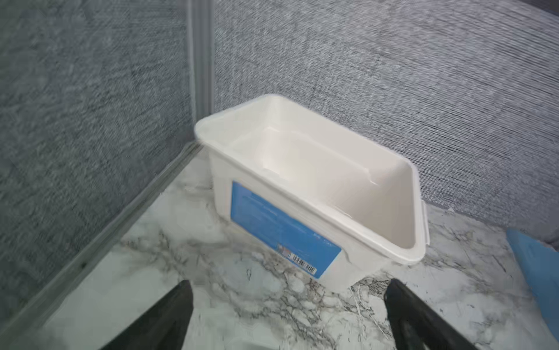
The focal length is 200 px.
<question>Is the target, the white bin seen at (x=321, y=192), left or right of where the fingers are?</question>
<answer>right</answer>
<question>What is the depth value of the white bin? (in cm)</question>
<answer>48.8 cm</answer>
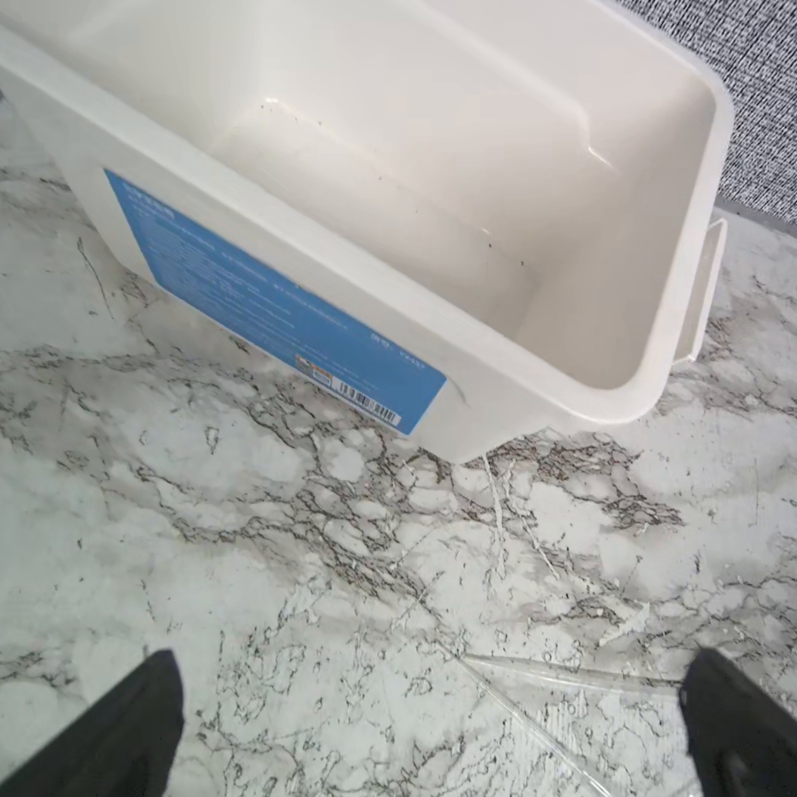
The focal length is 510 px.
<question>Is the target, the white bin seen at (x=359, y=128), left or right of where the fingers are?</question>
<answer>left</answer>
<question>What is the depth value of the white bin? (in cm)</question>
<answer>40.3 cm</answer>
